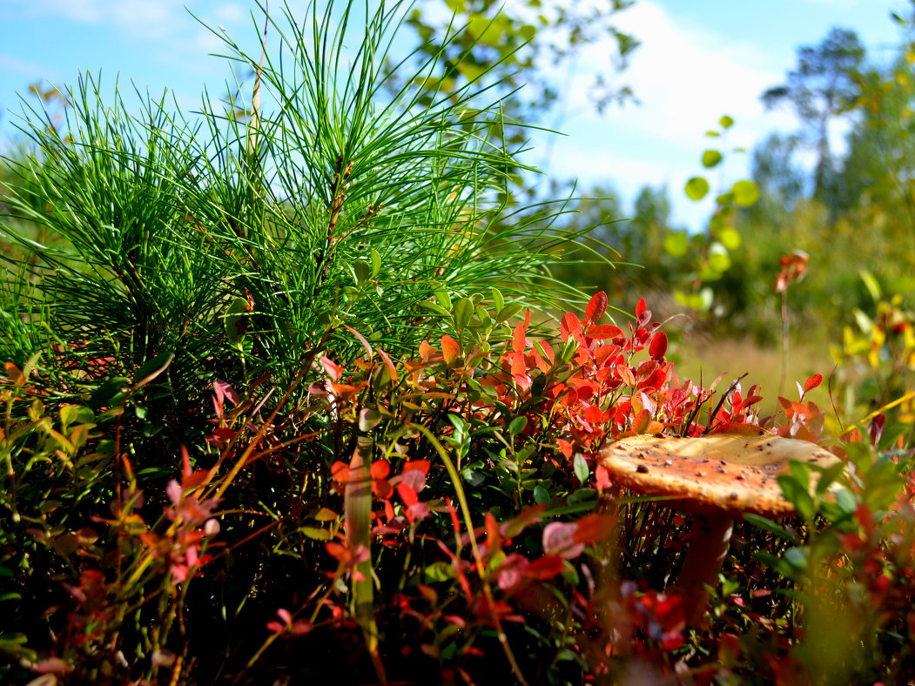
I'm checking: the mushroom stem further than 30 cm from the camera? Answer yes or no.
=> Yes.
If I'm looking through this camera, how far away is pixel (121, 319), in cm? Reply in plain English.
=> From the lens, pixel (121, 319) is about 44 cm away.
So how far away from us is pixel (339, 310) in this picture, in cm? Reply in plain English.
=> The camera's distance to pixel (339, 310) comes out to 41 cm.
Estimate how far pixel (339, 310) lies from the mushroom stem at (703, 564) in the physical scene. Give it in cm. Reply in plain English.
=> The actual distance between the mushroom stem at (703, 564) and pixel (339, 310) is close to 22 cm.
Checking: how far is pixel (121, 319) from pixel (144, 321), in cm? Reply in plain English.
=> The distance from pixel (121, 319) to pixel (144, 321) is 2 cm.
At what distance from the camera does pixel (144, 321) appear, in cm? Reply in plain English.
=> Judging by eye, pixel (144, 321) is 43 cm from the camera.
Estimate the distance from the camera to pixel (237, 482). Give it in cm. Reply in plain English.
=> The distance between the lens and pixel (237, 482) is 40 cm.
